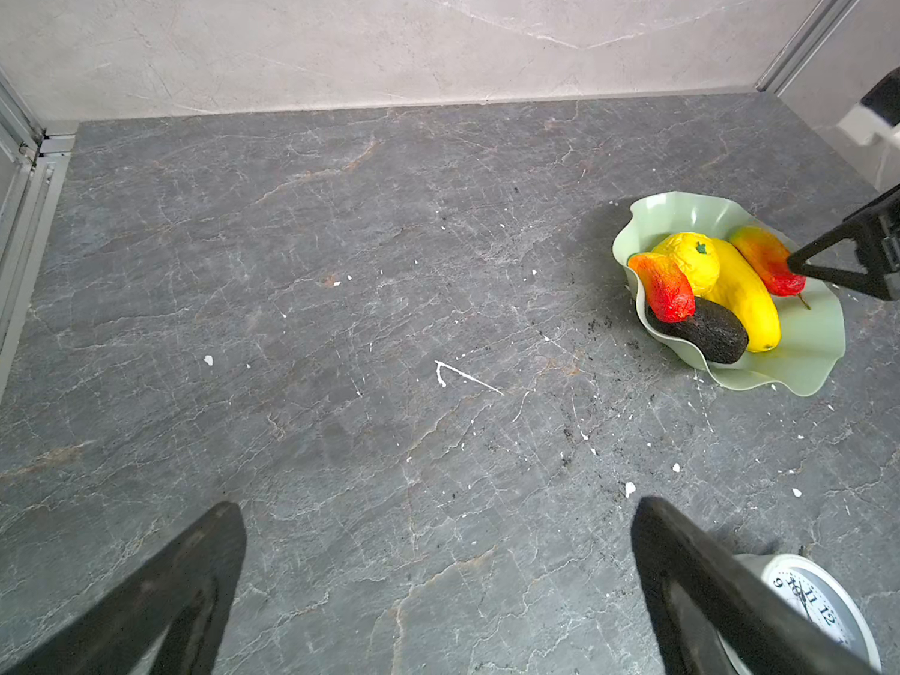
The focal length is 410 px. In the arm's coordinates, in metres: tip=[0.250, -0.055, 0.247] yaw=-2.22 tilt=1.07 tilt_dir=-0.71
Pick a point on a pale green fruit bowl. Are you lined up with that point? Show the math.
Pale green fruit bowl: at (798, 363)
Spot straight below the gripper: (399, 575)
Offset right in the image: about 0.363 m
Offset up in the image: about 0.151 m
Image right, in the arm's axes = (cos(yaw), sin(yaw)) = (cos(-2.22), sin(-2.22)) = (-0.605, -0.797)
Image up, in the arm's axes = (-sin(yaw), cos(yaw)) = (0.797, -0.605)
Move = offset right * image right + offset up * image up = 0.363 * (-0.605, -0.797) + 0.151 * (0.797, -0.605) = (-0.099, -0.381) m
Target = tip + move = (0.250, -0.055) + (-0.099, -0.381) = (0.151, -0.436) m
Distance to move = sqrt((-0.099)^2 + (-0.381)^2) = 0.394 m
Lined up (within 0.02 m)? 0.394 >= 0.02, so no
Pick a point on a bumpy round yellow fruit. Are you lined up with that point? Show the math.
Bumpy round yellow fruit: at (687, 248)
Spot straight below the gripper: (399, 575)
Offset right in the image: about 0.279 m
Offset up in the image: about 0.259 m
Image right, in the arm's axes = (cos(yaw), sin(yaw)) = (cos(-2.22), sin(-2.22)) = (-0.605, -0.797)
Image up, in the arm's axes = (-sin(yaw), cos(yaw)) = (0.797, -0.605)
Move = offset right * image right + offset up * image up = 0.279 * (-0.605, -0.797) + 0.259 * (0.797, -0.605) = (0.038, -0.379) m
Target = tip + move = (0.250, -0.055) + (0.038, -0.379) = (0.288, -0.434) m
Distance to move = sqrt(0.038^2 + (-0.379)^2) = 0.381 m
Lined up (within 0.02 m)? 0.381 >= 0.02, so no
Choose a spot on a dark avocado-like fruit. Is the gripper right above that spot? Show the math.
Dark avocado-like fruit: at (711, 328)
Spot straight below the gripper: (399, 575)
Offset right in the image: about 0.288 m
Offset up in the image: about 0.183 m
Image right, in the arm's axes = (cos(yaw), sin(yaw)) = (cos(-2.22), sin(-2.22)) = (-0.605, -0.797)
Image up, in the arm's axes = (-sin(yaw), cos(yaw)) = (0.797, -0.605)
Move = offset right * image right + offset up * image up = 0.288 * (-0.605, -0.797) + 0.183 * (0.797, -0.605) = (-0.028, -0.340) m
Target = tip + move = (0.250, -0.055) + (-0.028, -0.340) = (0.222, -0.395) m
Distance to move = sqrt((-0.028)^2 + (-0.340)^2) = 0.341 m
Lined up (within 0.02 m)? 0.341 >= 0.02, so no
